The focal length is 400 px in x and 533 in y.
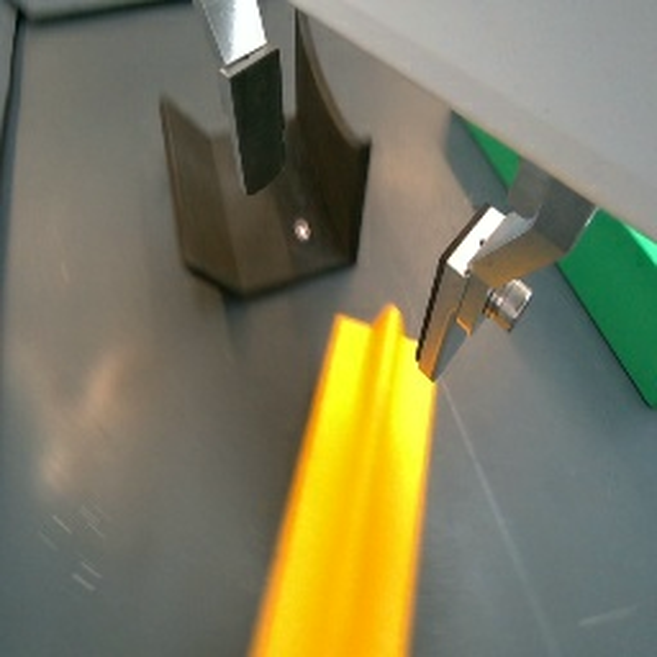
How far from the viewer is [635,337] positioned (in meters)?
0.23

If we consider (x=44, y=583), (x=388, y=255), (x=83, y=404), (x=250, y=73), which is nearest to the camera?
(x=250, y=73)

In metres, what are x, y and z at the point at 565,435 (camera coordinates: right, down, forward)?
(0.136, 0.045, 0.221)

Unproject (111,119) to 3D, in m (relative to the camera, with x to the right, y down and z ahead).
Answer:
(-0.169, -0.127, 0.320)

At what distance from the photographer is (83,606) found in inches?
7.04

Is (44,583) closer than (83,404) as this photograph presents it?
Yes

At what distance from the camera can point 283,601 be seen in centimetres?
15.1

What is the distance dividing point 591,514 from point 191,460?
0.21m

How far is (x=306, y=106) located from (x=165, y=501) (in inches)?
8.27

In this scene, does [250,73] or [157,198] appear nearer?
[250,73]

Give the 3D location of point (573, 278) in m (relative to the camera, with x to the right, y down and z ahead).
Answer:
(0.166, -0.025, 0.261)

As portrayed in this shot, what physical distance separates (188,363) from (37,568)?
0.10 meters

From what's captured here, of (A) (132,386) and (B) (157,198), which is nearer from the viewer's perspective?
(A) (132,386)

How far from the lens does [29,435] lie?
21.1 cm

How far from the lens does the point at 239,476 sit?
0.21 m

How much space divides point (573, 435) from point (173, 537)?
217mm

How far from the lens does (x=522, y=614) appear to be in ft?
0.60

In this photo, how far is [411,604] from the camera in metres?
0.18

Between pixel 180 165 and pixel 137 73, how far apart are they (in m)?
0.15

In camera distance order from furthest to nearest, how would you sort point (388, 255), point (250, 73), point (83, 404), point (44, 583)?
point (388, 255)
point (83, 404)
point (44, 583)
point (250, 73)

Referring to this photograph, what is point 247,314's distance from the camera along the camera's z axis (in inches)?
9.73

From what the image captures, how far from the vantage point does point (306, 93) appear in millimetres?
277

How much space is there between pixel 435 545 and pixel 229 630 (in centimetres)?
10.0
